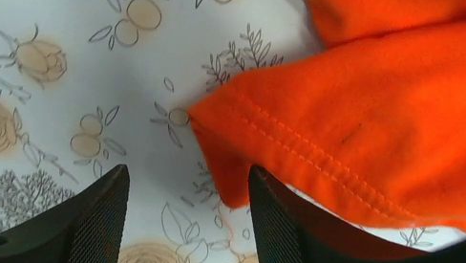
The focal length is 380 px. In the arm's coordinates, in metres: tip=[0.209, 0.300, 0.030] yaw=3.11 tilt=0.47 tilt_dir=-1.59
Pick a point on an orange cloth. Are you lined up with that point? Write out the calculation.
Orange cloth: pixel (378, 125)
Spot straight below the gripper: (188, 156)
Gap right in the image ≈ 0.066 m
Gap up in the image ≈ 0.025 m
Image right, in the arm's axes = (cos(yaw), sin(yaw)) = (cos(3.11), sin(3.11)) = (-1.000, 0.032)
Image up, in the arm's axes = (-sin(yaw), cos(yaw)) = (-0.032, -1.000)
Move = gap right * image right + gap up * image up = 0.066 * (-1.000, 0.032) + 0.025 * (-0.032, -1.000) = (-0.067, -0.023) m
Target = tip + move = (0.209, 0.300) + (-0.067, -0.023) = (0.142, 0.277) m
Distance to move = sqrt((-0.067)^2 + (-0.023)^2) = 0.071 m
Lined up (within 0.02 m)? 0.071 >= 0.02, so no
